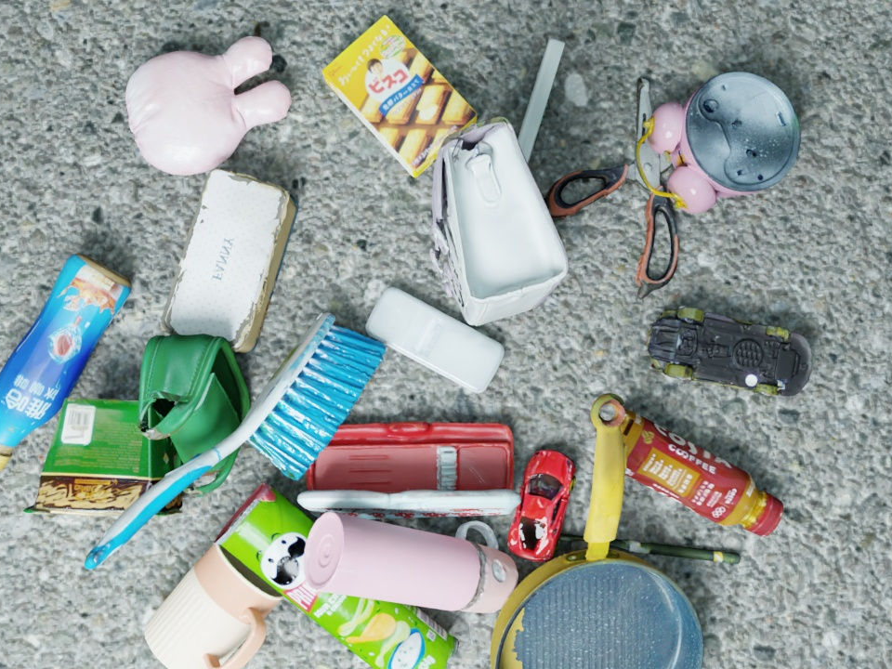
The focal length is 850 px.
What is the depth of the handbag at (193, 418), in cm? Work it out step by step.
Opposite edges: (198, 334), (199, 494)
Actual span ≈ 14.6 cm
Apparent span = √((199 − 198)² + (494 − 334)²) = 160 px
Depth = focal length × actual span ÷ apparent span = 850 × 14.6 ÷ 160 = 77.6 cm
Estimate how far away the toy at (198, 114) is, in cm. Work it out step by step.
Opposite edges: (136, 146), (283, 83)
Actual span ≈ 15.7 cm
Apparent span = √((283 − 136)² + (146 − 83)²) = 160 px
Depth = focal length × actual span ÷ apparent span = 850 × 15.7 ÷ 160 = 83.4 cm
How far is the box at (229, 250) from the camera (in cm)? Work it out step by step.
Opposite edges: (250, 175), (202, 334)
Actual span ≈ 16.1 cm
Apparent span = √((250 − 202)² + (334 − 175)²) = 166 px
Depth = focal length × actual span ÷ apparent span = 850 × 16.1 ÷ 166 = 82.4 cm
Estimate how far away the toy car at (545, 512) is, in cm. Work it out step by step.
Opposite edges: (556, 451), (527, 559)
Actual span ≈ 10.8 cm
Apparent span = √((556 − 527)² + (559 − 451)²) = 112 px
Depth = focal length × actual span ÷ apparent span = 850 × 10.8 ÷ 112 = 82.0 cm
